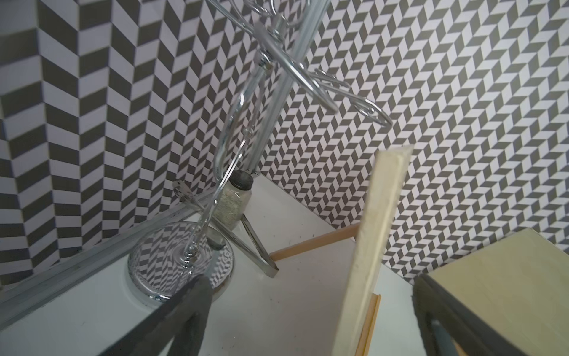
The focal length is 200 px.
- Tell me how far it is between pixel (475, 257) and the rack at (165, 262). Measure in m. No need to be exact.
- 0.77 m
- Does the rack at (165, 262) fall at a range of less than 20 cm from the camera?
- no
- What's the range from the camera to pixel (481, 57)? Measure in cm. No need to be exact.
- 45 cm
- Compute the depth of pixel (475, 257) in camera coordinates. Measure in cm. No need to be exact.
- 56 cm
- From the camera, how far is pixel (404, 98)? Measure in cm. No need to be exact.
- 52 cm
